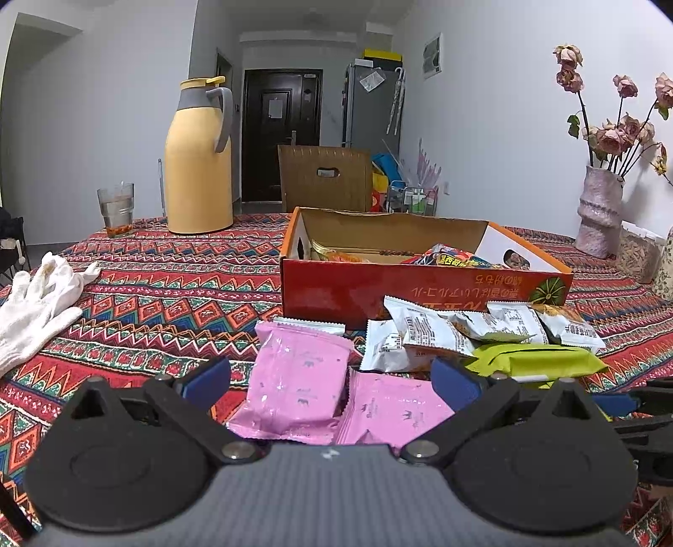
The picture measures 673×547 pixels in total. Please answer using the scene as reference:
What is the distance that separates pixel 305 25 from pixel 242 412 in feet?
15.657

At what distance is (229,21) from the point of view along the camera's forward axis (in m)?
2.744

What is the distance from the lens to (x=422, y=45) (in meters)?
2.062

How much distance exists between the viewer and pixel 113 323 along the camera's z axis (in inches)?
10.55

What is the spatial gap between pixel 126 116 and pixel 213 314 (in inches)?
115.78

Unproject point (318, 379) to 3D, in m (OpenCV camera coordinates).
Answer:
(-0.008, 0.063, 0.196)

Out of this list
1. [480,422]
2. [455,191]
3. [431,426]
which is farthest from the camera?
[455,191]

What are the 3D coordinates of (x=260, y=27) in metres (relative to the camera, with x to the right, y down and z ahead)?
(-1.002, -3.590, 3.285)

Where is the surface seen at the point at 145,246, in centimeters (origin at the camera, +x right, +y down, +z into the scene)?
(-33.2, -6.1, 49.0)

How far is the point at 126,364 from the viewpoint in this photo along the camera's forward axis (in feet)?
0.719

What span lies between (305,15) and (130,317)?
434.3 cm

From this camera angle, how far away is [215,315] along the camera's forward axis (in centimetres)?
30.5

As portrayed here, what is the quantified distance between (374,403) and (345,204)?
1128 millimetres

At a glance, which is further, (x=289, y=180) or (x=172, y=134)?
(x=289, y=180)

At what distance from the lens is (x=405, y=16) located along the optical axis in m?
2.330

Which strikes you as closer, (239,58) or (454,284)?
(454,284)

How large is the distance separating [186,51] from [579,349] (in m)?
3.081

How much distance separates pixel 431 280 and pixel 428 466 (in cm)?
23.5

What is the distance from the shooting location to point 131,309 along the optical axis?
0.298m

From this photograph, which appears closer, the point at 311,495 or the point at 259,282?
the point at 311,495

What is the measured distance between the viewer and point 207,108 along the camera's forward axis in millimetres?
493

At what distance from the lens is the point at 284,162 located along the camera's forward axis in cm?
113.7

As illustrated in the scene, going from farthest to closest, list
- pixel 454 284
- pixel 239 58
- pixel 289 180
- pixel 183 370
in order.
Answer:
pixel 239 58 > pixel 289 180 > pixel 454 284 > pixel 183 370
